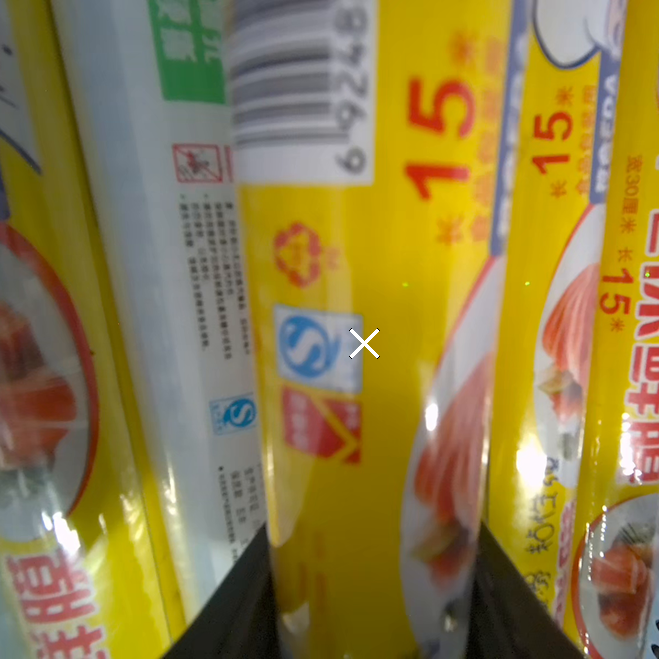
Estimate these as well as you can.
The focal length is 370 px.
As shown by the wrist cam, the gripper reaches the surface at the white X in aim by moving up.
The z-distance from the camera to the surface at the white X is five centimetres.
